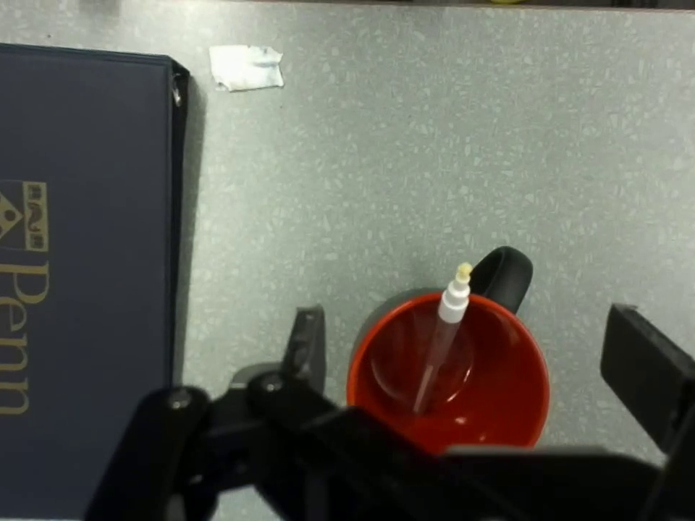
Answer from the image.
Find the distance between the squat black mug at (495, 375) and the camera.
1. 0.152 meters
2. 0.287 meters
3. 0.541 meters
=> 2
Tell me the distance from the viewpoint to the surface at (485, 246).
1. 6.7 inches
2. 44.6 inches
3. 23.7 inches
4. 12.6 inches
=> 4
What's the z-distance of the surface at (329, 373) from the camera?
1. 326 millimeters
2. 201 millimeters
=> 1
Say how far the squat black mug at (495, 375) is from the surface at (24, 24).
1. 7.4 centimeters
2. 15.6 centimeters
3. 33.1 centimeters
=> 3
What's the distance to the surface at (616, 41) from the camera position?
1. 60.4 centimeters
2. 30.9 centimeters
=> 2
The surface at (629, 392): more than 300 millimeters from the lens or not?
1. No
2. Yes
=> 1
